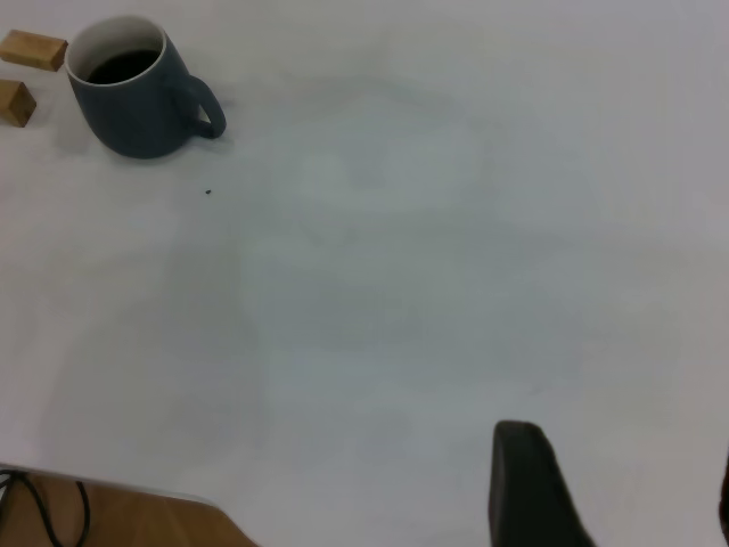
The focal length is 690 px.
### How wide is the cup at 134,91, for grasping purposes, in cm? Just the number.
9.8

